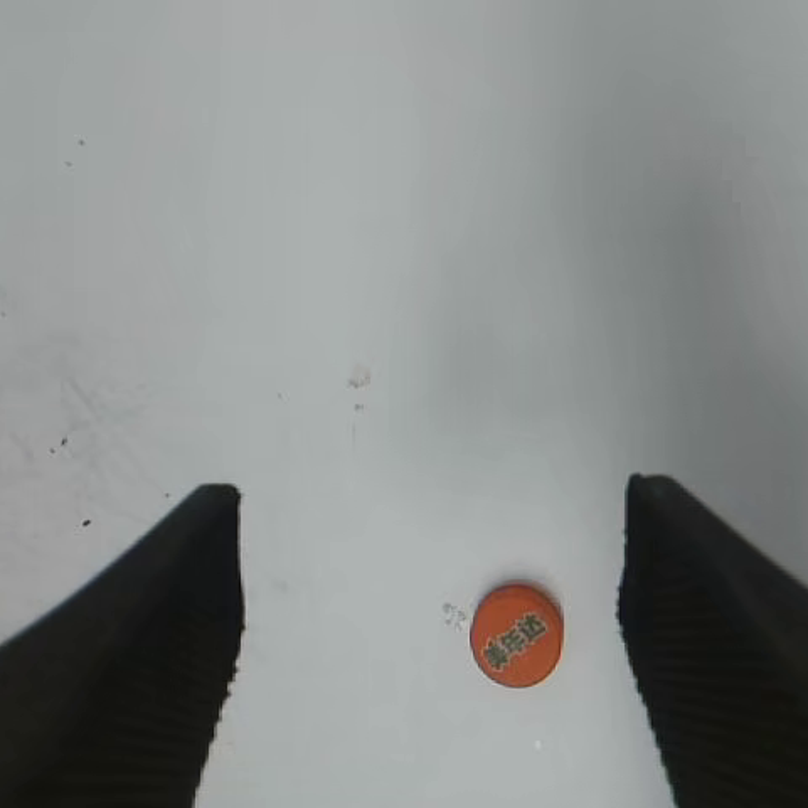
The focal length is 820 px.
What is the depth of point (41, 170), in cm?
30.1
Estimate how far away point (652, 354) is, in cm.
26.4
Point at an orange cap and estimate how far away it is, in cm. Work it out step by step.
Pixel: (517, 630)
Opposite edges: (516, 584), (516, 685)
Size in pixels = 685 − 584 = 101 px
Actual size ≈ 3.0 cm
Depth = focal length × actual size / size in pixels = 820 × 3.0 / 101 = 24.4 cm
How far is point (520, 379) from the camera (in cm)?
27.0
